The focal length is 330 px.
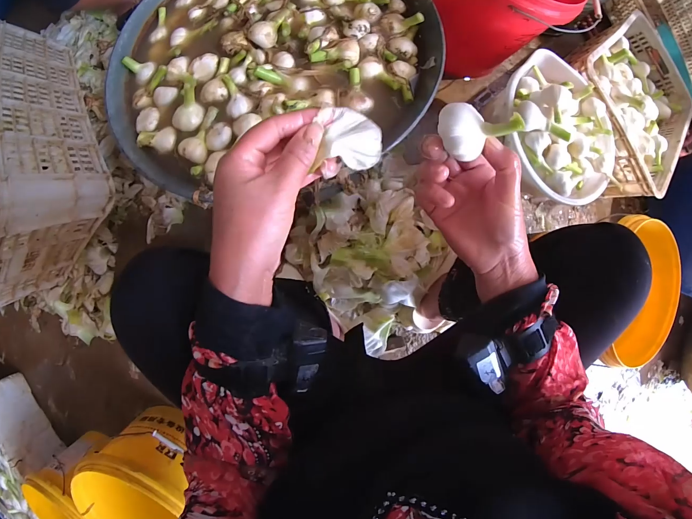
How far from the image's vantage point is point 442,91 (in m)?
0.642

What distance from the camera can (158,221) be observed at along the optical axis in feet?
2.054

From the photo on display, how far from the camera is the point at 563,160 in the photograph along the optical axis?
0.447m

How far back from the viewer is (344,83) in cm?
49.0

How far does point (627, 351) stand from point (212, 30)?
1.032m

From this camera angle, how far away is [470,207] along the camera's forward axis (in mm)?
283

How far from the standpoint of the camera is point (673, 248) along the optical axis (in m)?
0.404

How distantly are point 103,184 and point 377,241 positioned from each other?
53.9cm

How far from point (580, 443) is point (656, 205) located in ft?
3.346

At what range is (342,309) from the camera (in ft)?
2.081

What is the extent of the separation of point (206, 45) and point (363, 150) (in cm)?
47.0

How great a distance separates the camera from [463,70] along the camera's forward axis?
2.028 ft

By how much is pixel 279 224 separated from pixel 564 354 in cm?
28.5

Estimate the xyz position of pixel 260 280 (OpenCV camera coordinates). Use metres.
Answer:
(-0.060, 0.015, 0.222)

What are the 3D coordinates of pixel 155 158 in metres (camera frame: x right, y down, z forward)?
(-0.322, -0.162, 0.455)

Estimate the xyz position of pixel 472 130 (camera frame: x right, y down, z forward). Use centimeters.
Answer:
(9.4, -9.8, 21.8)

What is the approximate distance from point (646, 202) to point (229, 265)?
1215mm

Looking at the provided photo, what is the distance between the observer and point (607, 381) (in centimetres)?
76.9
